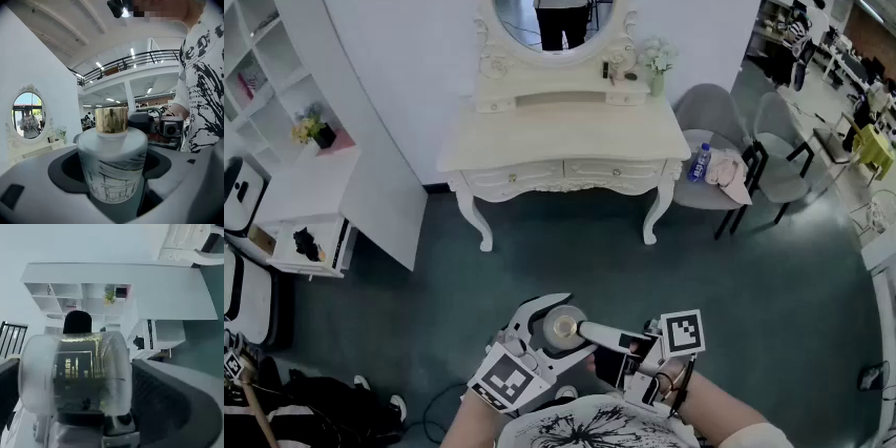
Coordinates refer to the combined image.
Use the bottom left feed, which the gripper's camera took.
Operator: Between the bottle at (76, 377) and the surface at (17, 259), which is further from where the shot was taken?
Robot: the surface at (17, 259)
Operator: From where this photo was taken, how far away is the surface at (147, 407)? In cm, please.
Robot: ~11 cm
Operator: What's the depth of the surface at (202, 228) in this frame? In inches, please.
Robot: ~23 in
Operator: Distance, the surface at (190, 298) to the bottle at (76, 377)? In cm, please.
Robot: ~150 cm
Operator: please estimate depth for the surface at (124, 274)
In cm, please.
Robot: ~136 cm
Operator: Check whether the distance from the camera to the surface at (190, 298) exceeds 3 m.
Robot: no
